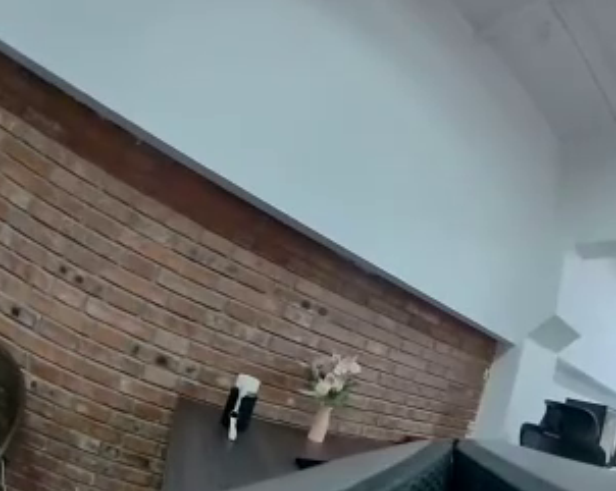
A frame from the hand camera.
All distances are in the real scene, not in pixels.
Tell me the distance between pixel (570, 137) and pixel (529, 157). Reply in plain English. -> The distance separating pixel (570, 137) and pixel (529, 157) is roughly 0.64 m.
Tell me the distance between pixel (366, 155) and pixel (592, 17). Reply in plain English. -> The distance separating pixel (366, 155) and pixel (592, 17) is roughly 1.74 m.
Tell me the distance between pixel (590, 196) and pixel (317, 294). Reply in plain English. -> The distance separating pixel (590, 196) and pixel (317, 294) is roughly 1.83 m.
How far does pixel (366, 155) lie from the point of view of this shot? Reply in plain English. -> The distance from the camera to pixel (366, 155) is 1.22 m.
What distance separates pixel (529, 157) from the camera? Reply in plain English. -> From where the picture was taken, pixel (529, 157) is about 1.63 m away.
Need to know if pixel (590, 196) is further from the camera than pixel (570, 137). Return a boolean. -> false
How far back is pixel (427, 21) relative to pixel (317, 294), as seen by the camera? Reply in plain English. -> The camera's distance to pixel (427, 21) is greater than its distance to pixel (317, 294) by 0.22 m.
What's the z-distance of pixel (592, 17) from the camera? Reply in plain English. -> Measured from the camera, pixel (592, 17) is 1.12 m away.
